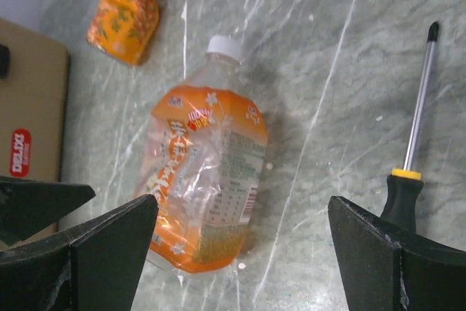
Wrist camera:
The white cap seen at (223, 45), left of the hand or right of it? It's left for the white cap seen at (223, 45).
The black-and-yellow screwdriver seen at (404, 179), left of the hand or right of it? It's right for the black-and-yellow screwdriver seen at (404, 179).
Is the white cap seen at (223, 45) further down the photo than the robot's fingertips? No.
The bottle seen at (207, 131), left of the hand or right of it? It's left for the bottle seen at (207, 131).
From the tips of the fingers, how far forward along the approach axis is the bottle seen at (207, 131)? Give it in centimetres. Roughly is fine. That'd be 8 centimetres.
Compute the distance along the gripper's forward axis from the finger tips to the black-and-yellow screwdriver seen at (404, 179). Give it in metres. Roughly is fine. The black-and-yellow screwdriver seen at (404, 179) is 0.03 metres ahead.
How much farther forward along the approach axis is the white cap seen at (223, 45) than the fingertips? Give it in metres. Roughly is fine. Something like 0.16 metres.
